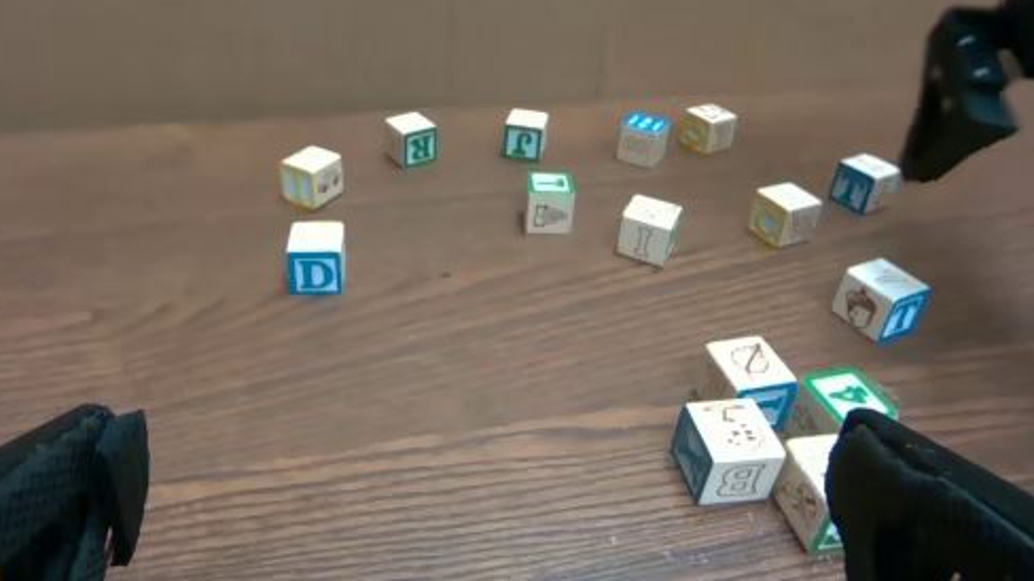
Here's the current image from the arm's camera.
Prompt: i wonder if the pale cube at [312, 168] is wider than 1.7 cm
Response: Yes.

Prompt: Depth check: which is nearer the camera, the pale cube at [312, 168] or the white-and-blue cube at [316, 247]?
Response: white-and-blue cube

Prompt: Ignore everything else; how wide is the white-and-blue cube at [316, 247] (centimetres)?
Response: 3.1

